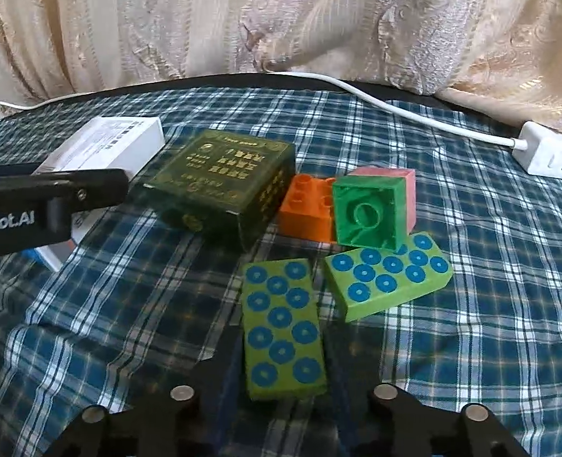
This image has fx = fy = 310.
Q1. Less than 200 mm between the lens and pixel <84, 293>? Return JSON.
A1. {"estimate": true}

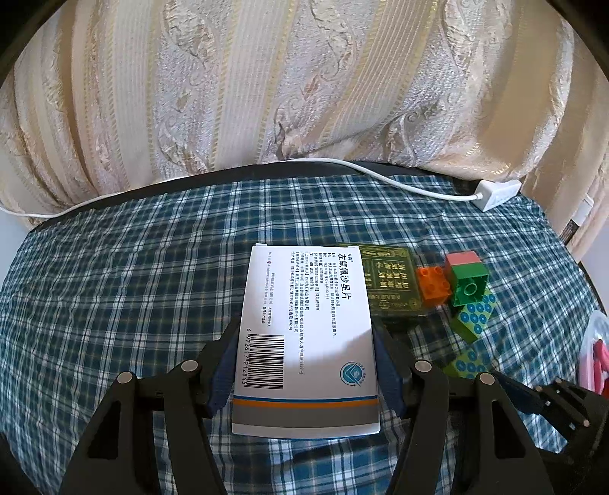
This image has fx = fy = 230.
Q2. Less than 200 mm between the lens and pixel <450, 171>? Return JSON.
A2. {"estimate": false}

